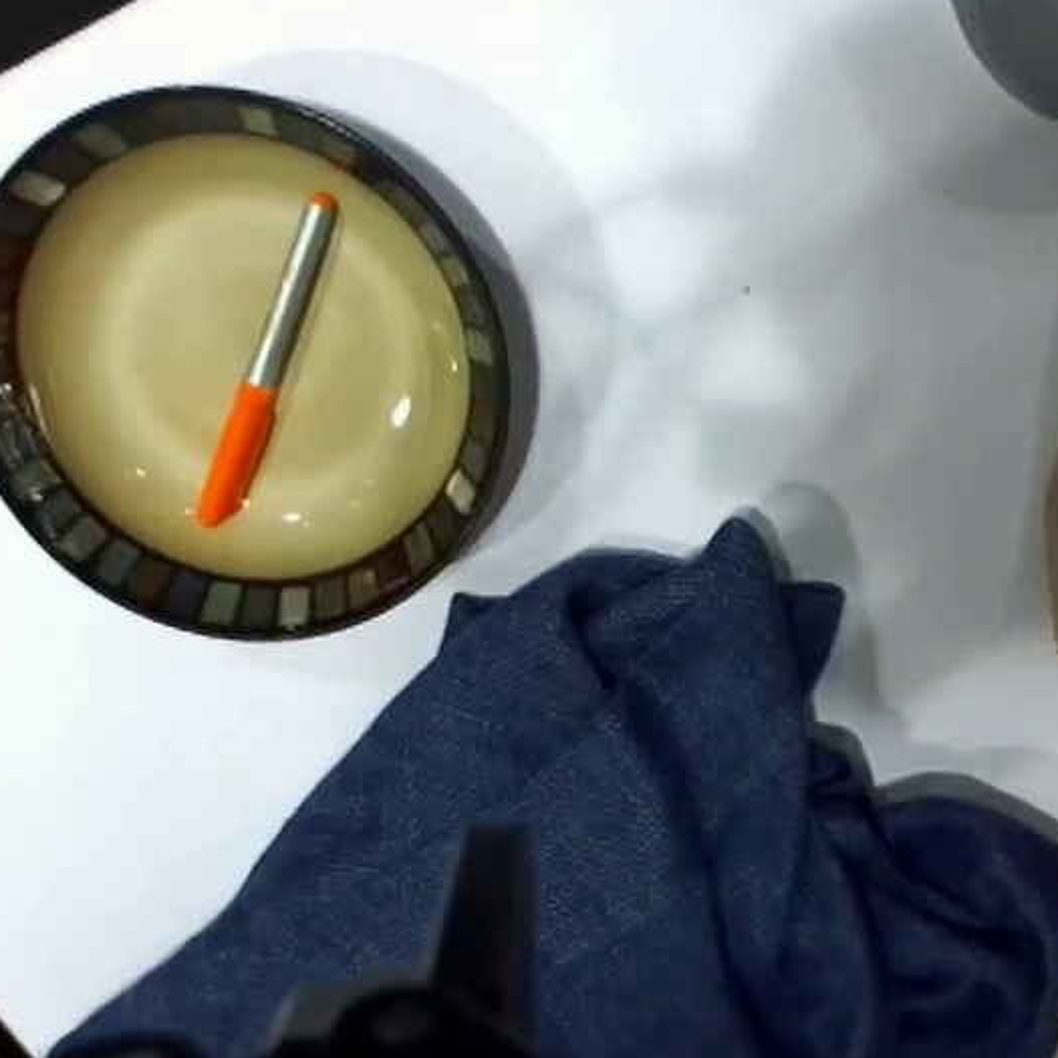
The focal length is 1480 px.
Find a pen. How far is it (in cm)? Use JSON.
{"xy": [267, 365], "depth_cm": 57.6}
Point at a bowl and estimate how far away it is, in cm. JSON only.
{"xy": [123, 325], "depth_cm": 56.8}
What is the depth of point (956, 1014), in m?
0.68
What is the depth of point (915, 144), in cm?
56.8
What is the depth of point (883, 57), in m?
0.55
